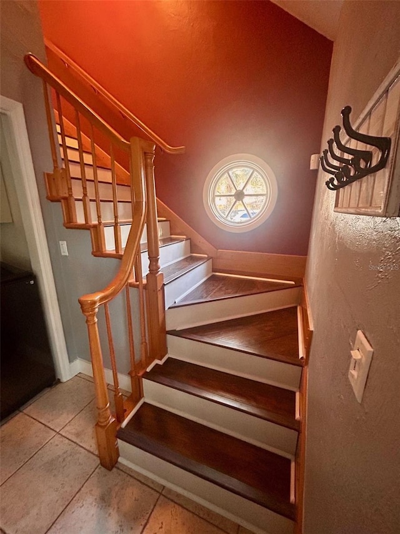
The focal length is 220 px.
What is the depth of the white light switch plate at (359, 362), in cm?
45.3
